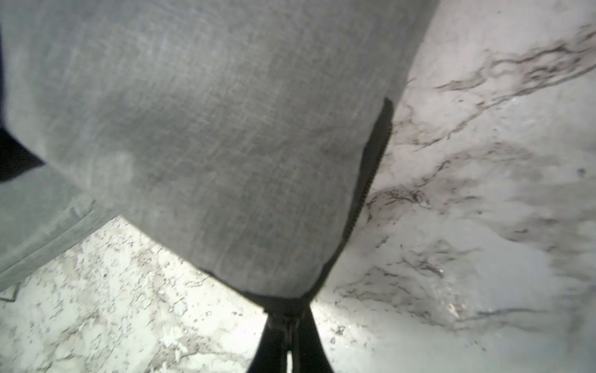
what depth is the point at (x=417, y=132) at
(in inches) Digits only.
4.6
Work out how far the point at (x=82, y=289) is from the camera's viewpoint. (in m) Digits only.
0.207
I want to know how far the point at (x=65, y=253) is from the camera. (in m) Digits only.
0.219
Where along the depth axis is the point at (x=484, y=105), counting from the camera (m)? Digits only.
0.108
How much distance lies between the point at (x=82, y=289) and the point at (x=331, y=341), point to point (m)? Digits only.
0.247
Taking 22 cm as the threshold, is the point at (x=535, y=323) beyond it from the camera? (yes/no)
No.
